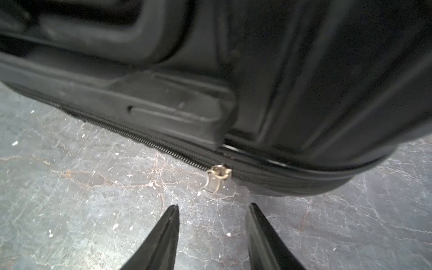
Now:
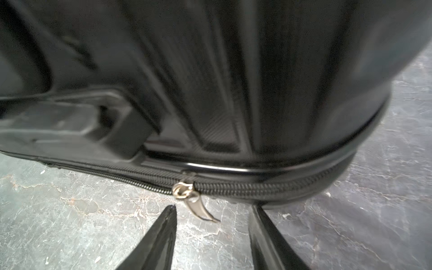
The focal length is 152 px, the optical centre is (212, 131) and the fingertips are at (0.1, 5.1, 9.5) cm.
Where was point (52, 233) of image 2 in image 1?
[50, 207]
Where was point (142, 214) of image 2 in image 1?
[158, 183]
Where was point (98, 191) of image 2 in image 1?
[101, 164]
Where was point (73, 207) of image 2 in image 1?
[72, 180]
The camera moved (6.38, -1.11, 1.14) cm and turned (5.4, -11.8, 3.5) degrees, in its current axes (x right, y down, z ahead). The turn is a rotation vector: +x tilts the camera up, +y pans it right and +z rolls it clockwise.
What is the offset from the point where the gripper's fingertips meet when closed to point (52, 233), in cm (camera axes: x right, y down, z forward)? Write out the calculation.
Same point in image 1: (50, 207)
Lens distortion: small
Without the rotation = (50, 207) rotated by (-5.4, 11.8, -3.5) degrees = (104, 219)
Shift in x = 104 - 52 = 52 px
Pixels from centre = 104 - 212 = -108 px
Depth = (focal length · move right - pixels from centre · move ahead) / shift = (152 · 6.38 - (-108) · 1.14) / 52 = (969.76 - (-123.12)) / 52 = 1092.88 / 52 = 21.0 cm
Right of the camera ≈ -22.2 cm
Down from the camera ≈ 13.2 cm
Offset = (right, down, depth) - fingertips = (-22.2, 13.2, 21.0) - (0.1, 5.1, 9.5) = (-22.3, 8.1, 11.5) cm
Between the fingers? no
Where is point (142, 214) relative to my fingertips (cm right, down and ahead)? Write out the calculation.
Same point in image 1: (158, 183)
Lens distortion: small
Without the rotation = (158, 183) rotated by (-5.4, 11.8, -3.5) degrees = (194, 199)
Shift in x = 194 - 142 = 52 px
Pixels from centre = 194 - 212 = -18 px
Depth = (focal length · move right - pixels from centre · move ahead) / shift = (152 · 6.38 - (-18) · 1.14) / 52 = (969.76 - (-20.52)) / 52 = 990.28 / 52 = 19.0 cm
Right of the camera ≈ -8.8 cm
Down from the camera ≈ 9.6 cm
Offset = (right, down, depth) - fingertips = (-8.8, 9.6, 19.0) - (0.1, 5.1, 9.5) = (-8.9, 4.5, 9.5) cm
Between the fingers? no
